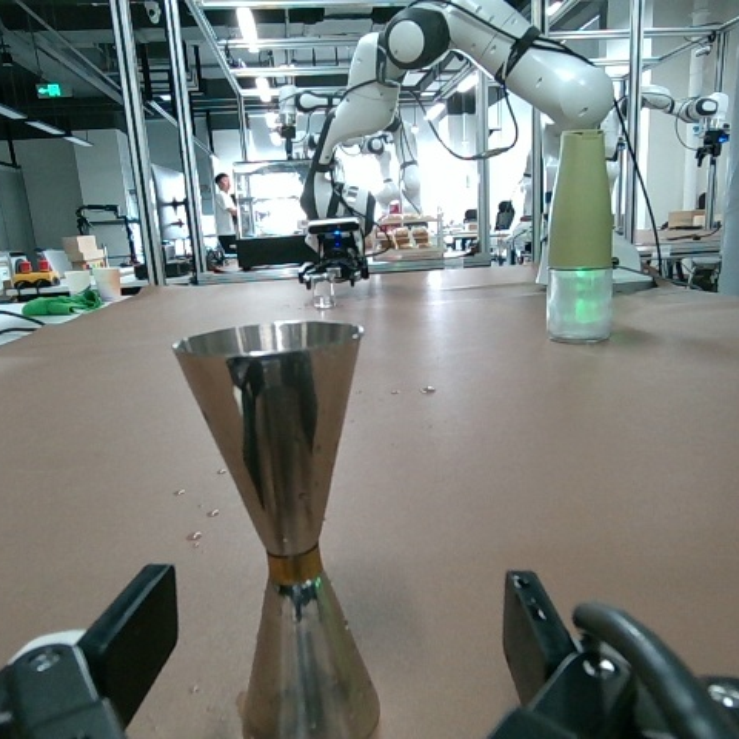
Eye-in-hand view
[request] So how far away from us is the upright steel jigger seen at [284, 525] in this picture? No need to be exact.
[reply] 16 centimetres
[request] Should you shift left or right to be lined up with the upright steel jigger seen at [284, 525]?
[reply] left
